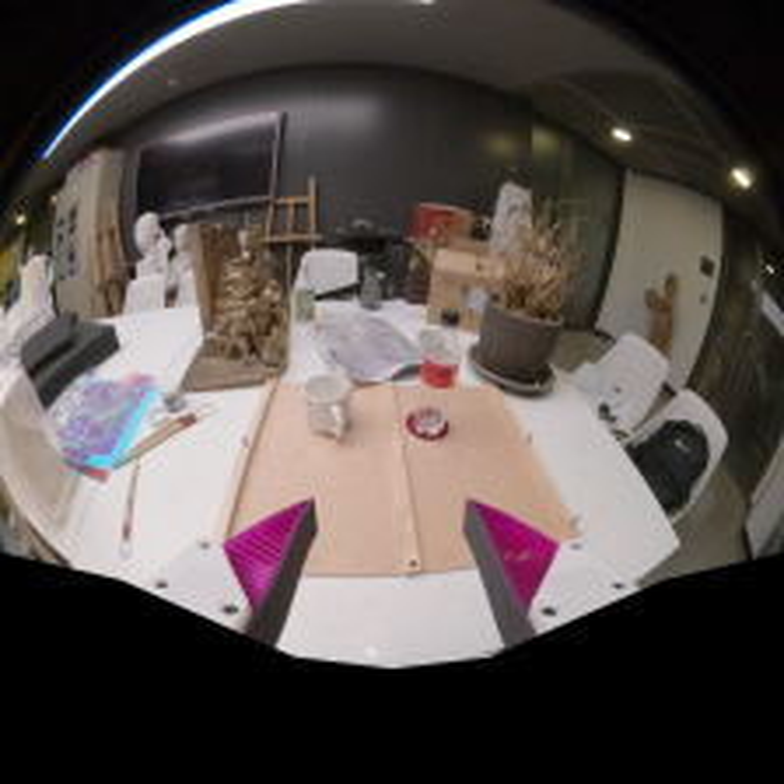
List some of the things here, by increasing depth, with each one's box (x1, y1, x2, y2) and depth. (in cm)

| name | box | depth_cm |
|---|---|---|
| plastic bottle | [413, 312, 462, 438] | 49.3 |
| paintbrush | [116, 402, 217, 469] | 53.3 |
| white mug | [304, 374, 350, 438] | 59.1 |
| potted dried plant | [480, 200, 581, 385] | 66.8 |
| newspaper | [312, 312, 424, 382] | 85.9 |
| plastic bottle | [290, 262, 315, 322] | 92.8 |
| cardboard box | [427, 248, 500, 332] | 97.0 |
| newspaper | [570, 360, 630, 434] | 117.8 |
| white chair | [595, 332, 668, 430] | 119.9 |
| white chair | [175, 270, 196, 308] | 156.6 |
| white chair | [301, 248, 357, 298] | 179.3 |
| wooden easel | [262, 178, 322, 290] | 217.4 |

